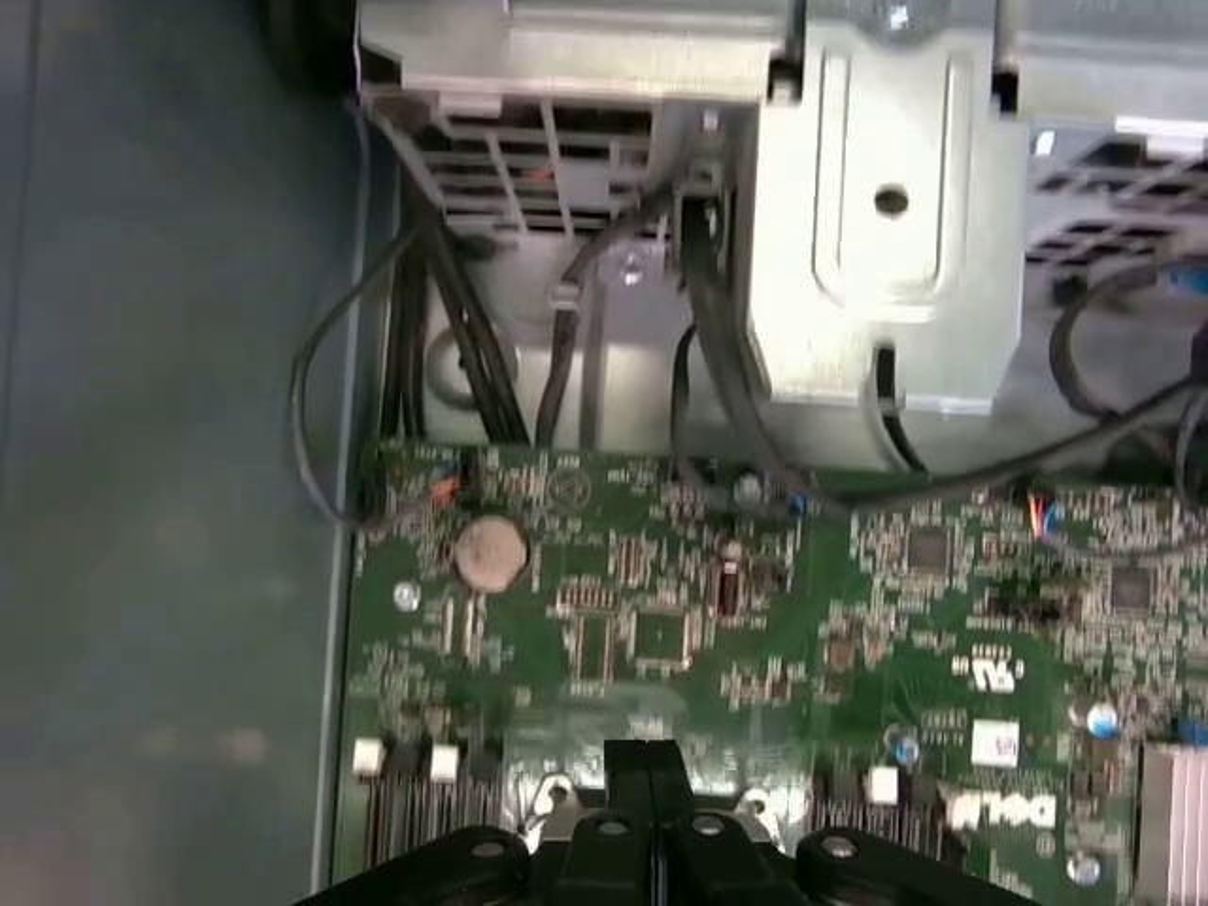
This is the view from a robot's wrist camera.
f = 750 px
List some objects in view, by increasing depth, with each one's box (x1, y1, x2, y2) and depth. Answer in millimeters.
black cable: [874, 345, 929, 474], 130 mm
silver metal bracket: [740, 0, 1029, 411], 133 mm
black cable: [680, 204, 1195, 513], 141 mm
black cable: [289, 228, 417, 532], 173 mm
black cable: [534, 177, 680, 445], 182 mm
black cable: [1049, 262, 1174, 464], 198 mm
black cable: [1174, 389, 1208, 513], 205 mm
silver coin cell battery: [453, 515, 528, 593], 206 mm
black cable: [1036, 525, 1208, 566], 209 mm
green circuit board: [334, 442, 1208, 906], 210 mm

